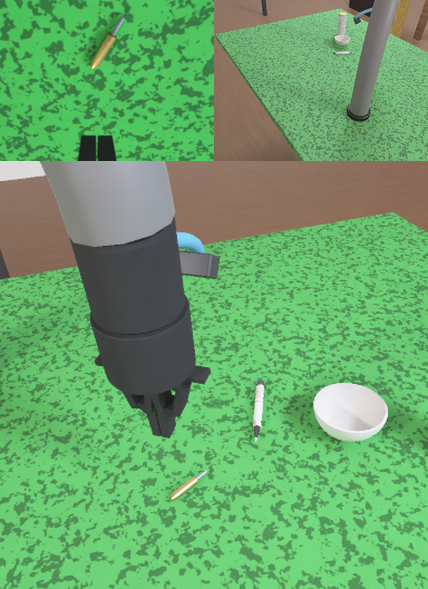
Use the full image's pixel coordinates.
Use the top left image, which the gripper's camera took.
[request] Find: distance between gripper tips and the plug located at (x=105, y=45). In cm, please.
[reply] ~9.9 cm
